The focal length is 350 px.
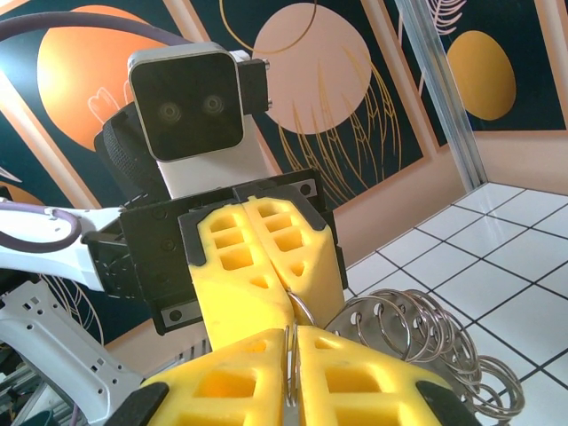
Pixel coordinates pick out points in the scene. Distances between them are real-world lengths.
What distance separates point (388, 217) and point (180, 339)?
0.551 meters

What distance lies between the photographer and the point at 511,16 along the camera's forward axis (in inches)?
21.82

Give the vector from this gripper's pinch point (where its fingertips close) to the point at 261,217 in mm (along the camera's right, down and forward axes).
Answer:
(-11, -34, 42)

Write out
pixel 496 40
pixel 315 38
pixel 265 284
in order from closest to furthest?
pixel 265 284 → pixel 496 40 → pixel 315 38

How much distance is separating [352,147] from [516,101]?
0.311 metres

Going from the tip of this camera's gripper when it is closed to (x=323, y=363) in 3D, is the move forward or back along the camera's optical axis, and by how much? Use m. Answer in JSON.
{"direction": "back", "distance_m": 0.023}

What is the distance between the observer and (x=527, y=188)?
68.8 centimetres

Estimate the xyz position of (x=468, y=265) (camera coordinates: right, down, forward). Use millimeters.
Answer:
(306, 81, 578)

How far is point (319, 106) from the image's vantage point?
73.7 cm

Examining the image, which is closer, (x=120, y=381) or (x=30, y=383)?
(x=120, y=381)

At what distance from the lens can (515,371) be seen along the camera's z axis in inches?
15.39

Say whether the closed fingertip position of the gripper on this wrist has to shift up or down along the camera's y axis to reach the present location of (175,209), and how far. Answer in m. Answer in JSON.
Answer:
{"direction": "up", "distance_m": 0.038}

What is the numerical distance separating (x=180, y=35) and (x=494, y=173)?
72.4cm

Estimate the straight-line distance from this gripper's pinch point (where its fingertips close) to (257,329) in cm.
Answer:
1.4

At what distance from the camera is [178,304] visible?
174 mm

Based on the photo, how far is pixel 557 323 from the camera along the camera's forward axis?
415 mm

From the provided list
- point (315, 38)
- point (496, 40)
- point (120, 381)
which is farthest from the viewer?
point (315, 38)

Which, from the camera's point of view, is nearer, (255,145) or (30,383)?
(255,145)

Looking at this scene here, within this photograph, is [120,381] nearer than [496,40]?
Yes

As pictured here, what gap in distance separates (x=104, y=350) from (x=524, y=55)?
771 mm

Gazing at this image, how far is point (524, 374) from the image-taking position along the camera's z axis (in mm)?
383

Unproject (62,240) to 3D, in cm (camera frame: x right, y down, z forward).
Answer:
(-18.2, 2.0, 28.7)

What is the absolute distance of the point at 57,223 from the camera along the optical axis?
30.8 cm

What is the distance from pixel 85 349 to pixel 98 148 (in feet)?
0.964

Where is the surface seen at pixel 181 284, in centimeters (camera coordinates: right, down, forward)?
(-4.9, 3.2, 16.7)

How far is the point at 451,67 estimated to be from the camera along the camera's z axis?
73.3cm

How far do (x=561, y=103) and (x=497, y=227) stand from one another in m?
0.222
